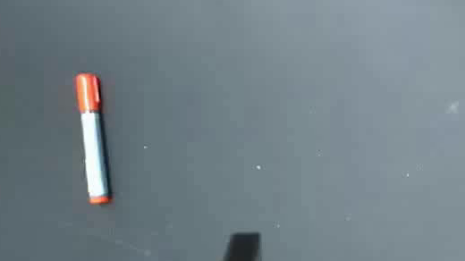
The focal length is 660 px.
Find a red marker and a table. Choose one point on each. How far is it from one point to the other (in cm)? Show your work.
Red marker: pixel (94, 142), depth ≈ 66.4 cm
Table: pixel (370, 124), depth ≈ 61.4 cm
Difference across the image ≈ 27.6 cm
Depth difference = 66.4 - 61.4 = 5.0 cm
Distance = √(difference across the image² + depth difference²) = √(27.6² + 5.0²) = 28.0 cm
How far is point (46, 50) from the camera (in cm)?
67.7
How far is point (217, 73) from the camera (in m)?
0.641
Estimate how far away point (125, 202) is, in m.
0.674
